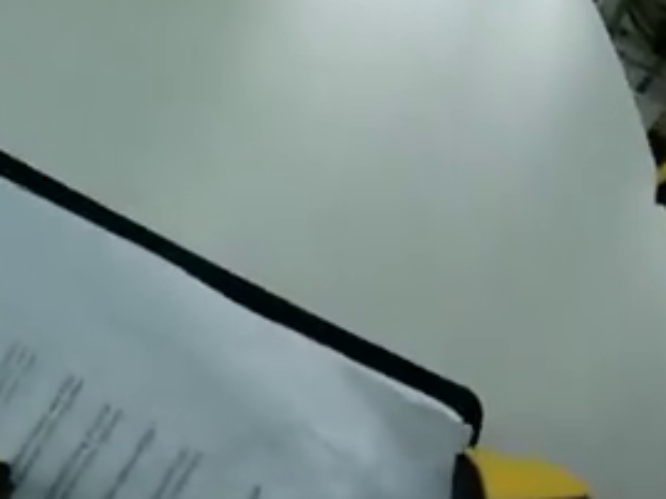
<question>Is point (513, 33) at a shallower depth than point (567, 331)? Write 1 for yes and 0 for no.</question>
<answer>0</answer>
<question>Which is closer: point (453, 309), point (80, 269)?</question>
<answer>Point (80, 269) is the nearer one.</answer>
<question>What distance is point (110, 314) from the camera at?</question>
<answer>5.7 in, roughly.</answer>
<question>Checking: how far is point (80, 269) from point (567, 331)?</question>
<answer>They're about 7.4 in apart.</answer>
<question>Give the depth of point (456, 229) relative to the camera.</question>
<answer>Estimated at 8.8 in.</answer>
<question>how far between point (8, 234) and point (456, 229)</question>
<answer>Straight line: 7.0 in.</answer>
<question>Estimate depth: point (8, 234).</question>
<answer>About 6.0 in from the camera.</answer>
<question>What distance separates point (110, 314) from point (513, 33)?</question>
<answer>I'd say 15.6 in.</answer>
